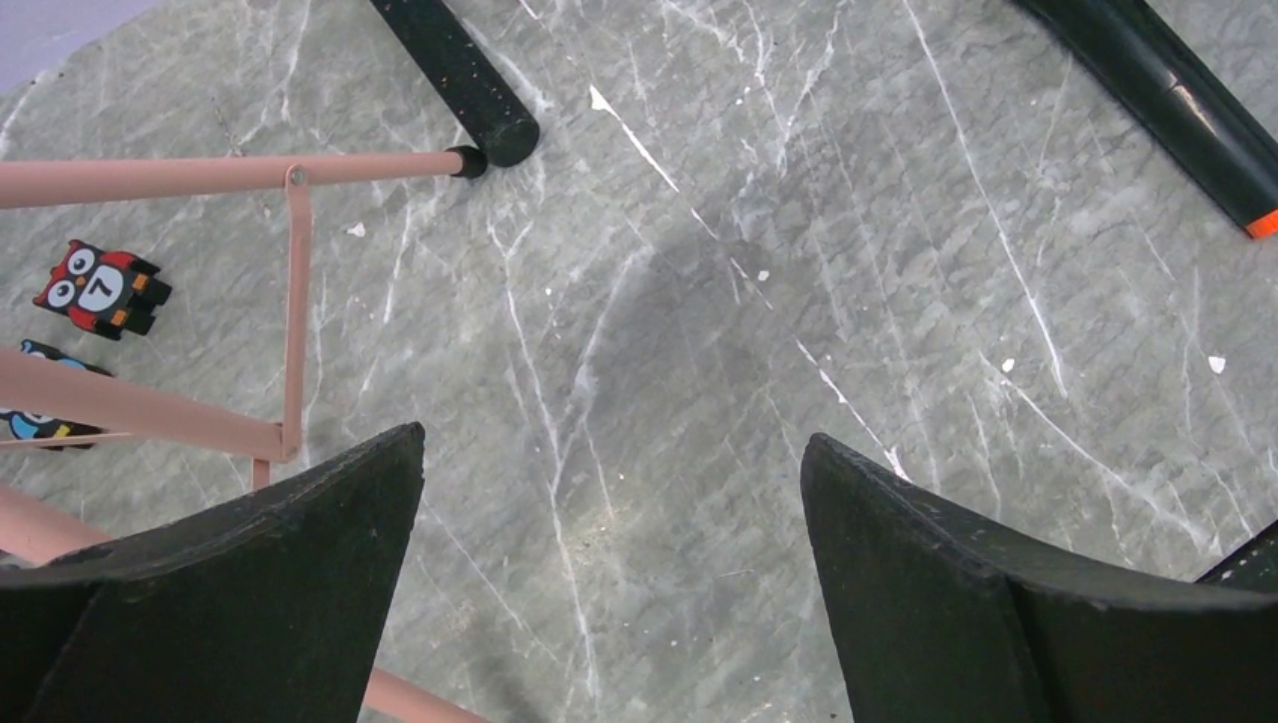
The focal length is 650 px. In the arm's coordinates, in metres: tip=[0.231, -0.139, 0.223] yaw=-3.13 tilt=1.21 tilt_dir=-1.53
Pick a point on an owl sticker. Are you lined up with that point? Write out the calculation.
Owl sticker: pixel (101, 291)
Where the gripper would land if lowered straight down: (661, 521)
Error right in the image ≈ -0.350 m
Error up in the image ≈ 0.138 m
Image right, in the arm's axes = (cos(yaw), sin(yaw)) = (cos(-3.13), sin(-3.13)) = (-1.000, -0.012)
Image up, in the arm's axes = (-sin(yaw), cos(yaw)) = (0.012, -1.000)
Move = error right * image right + error up * image up = -0.350 * (-1.000, -0.012) + 0.138 * (0.012, -1.000) = (0.352, -0.134) m
New position = tip + move = (0.231, -0.139) + (0.352, -0.134) = (0.583, -0.273) m
Length of the move = sqrt(0.352^2 + (-0.134)^2) = 0.377 m
Lined up (within 0.02 m)? 0.377 >= 0.02, so no
